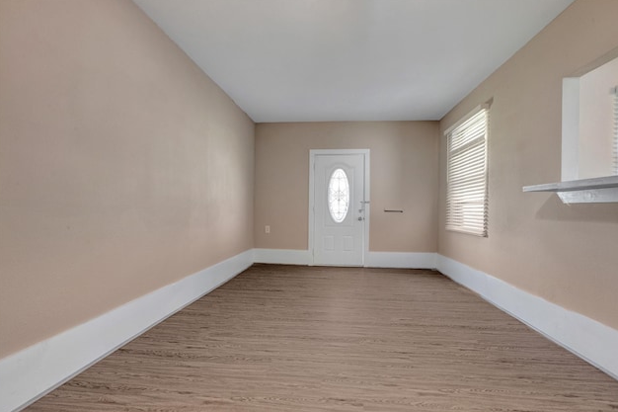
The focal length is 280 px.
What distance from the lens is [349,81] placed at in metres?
3.30

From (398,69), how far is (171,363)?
3.33m

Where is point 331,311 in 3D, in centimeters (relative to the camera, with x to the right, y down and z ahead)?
(22, 104, 276)

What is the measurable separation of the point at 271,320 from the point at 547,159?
269 cm

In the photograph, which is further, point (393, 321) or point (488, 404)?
point (393, 321)

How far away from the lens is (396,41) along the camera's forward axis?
250cm

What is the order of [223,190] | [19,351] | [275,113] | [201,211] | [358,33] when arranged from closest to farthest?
[19,351], [358,33], [201,211], [223,190], [275,113]

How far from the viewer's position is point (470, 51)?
8.82 feet

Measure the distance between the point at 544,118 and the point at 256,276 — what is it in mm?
3768

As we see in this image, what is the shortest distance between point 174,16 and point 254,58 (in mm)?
789

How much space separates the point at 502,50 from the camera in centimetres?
267

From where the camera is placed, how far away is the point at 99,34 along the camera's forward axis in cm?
182

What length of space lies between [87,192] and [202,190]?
1.51 metres

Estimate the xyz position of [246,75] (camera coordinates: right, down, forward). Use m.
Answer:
(-0.72, -1.50, 3.22)

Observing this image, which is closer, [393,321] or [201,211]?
[393,321]

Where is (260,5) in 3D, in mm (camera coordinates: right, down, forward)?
(-362, -1490, 2084)

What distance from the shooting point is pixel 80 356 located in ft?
5.58

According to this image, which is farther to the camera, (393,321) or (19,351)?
(393,321)

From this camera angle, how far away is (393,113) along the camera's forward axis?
4466 mm

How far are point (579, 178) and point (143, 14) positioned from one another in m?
3.57

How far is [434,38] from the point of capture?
2452mm

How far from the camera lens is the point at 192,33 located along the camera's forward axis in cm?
245

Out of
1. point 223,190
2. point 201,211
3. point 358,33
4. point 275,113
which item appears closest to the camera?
point 358,33
